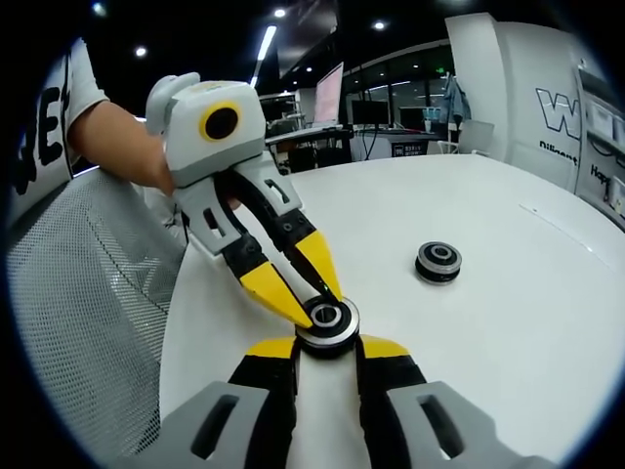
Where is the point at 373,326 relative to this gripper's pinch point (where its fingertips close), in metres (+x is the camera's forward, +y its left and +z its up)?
(0.004, -0.032, 0.003)

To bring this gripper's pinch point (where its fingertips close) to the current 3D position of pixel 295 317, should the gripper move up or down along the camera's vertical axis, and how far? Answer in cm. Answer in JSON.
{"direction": "up", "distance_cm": 1.9}

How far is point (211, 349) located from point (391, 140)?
210.9cm

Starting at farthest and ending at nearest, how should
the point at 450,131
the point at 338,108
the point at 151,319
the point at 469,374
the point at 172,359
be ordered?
the point at 450,131 > the point at 338,108 > the point at 151,319 > the point at 172,359 > the point at 469,374

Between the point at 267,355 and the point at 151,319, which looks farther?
the point at 151,319

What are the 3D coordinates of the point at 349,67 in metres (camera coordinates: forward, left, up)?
(3.446, -0.639, 3.898)

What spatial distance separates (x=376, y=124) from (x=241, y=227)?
2762 mm

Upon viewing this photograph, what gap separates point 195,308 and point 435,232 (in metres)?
0.27

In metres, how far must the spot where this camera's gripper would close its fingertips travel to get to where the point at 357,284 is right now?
0.06

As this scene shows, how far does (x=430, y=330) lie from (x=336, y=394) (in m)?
0.07

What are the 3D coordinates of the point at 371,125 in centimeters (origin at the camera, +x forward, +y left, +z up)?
(235.0, -66.1, 149.7)

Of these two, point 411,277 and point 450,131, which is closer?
point 411,277

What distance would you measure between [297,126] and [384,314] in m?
3.96

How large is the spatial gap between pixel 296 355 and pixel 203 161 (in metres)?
0.12

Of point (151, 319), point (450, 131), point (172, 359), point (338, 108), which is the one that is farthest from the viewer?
point (450, 131)

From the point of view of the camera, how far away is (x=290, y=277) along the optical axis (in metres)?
0.18

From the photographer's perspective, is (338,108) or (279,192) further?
(338,108)

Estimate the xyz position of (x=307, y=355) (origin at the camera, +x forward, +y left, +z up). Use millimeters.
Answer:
(117, 9, -73)

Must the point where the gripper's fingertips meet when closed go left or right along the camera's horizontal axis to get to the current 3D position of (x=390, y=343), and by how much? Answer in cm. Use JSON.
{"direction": "right", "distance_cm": 3.1}

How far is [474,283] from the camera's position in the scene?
142 mm

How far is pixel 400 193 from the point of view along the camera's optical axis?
33.5 cm

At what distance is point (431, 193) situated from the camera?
32.5 centimetres

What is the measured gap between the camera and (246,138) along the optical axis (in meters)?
0.11

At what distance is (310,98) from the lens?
159.23 inches

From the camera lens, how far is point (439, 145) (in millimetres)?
1757

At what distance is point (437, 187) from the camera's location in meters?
0.36

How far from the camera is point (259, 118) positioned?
0.364ft
